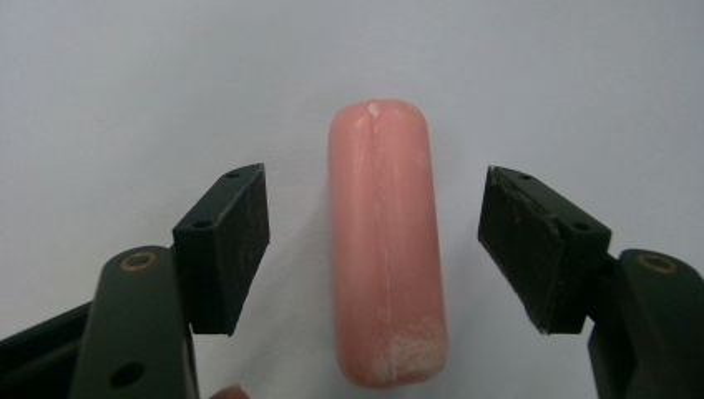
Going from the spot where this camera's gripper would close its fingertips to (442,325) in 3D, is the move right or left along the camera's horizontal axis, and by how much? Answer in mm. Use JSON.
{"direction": "right", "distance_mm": 19}

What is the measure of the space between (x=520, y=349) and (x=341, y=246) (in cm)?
9.5

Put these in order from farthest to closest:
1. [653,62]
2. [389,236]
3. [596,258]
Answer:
1. [653,62]
2. [389,236]
3. [596,258]

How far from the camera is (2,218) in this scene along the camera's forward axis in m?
0.14

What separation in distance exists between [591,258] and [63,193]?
0.598 feet

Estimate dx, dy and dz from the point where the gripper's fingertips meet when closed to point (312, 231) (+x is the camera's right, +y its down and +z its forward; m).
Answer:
(-0.021, 0.018, 0.040)

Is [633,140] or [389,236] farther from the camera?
[633,140]

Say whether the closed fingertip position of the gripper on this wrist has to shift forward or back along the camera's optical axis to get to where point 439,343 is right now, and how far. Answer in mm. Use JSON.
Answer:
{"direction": "back", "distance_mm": 17}

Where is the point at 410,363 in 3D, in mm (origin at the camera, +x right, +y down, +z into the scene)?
(14, 40, 88)

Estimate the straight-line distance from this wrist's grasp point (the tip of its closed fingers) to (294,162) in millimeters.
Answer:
55

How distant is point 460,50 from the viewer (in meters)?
0.17

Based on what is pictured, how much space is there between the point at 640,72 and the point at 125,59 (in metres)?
0.24

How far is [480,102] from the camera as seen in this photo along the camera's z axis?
6.44 inches

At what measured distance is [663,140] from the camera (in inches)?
6.47

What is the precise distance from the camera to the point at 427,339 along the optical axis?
0.293 ft

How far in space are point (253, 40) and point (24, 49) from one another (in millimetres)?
100

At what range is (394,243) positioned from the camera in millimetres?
93

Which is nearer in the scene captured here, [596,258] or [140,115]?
[596,258]

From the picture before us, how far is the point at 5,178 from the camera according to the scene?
0.479 ft

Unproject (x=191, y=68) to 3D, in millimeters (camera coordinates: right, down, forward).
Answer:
(-72, -58, 160)

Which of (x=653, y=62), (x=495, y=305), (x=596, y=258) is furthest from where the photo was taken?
(x=653, y=62)

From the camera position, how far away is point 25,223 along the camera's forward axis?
14.3 centimetres

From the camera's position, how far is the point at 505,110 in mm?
163

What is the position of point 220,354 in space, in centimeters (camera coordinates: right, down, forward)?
(-5.0, 5.8, 13.5)

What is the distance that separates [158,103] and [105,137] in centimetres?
2.6

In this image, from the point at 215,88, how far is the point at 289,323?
0.10 m
